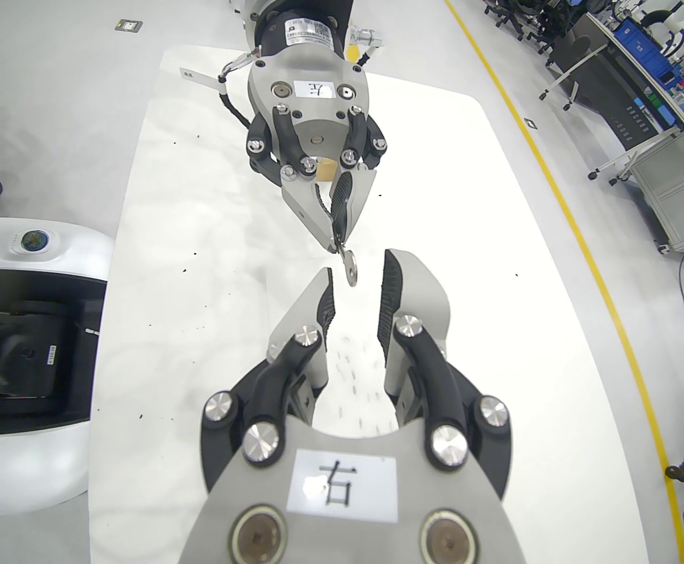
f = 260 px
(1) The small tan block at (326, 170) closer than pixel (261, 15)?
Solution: No.
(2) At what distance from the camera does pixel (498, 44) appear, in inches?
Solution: 114 in.
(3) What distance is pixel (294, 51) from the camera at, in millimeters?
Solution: 145 mm.
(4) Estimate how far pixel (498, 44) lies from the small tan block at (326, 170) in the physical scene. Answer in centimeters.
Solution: 401 cm.
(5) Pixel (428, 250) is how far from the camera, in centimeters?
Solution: 35 cm.
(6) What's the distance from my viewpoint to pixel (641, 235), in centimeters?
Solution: 206 cm.
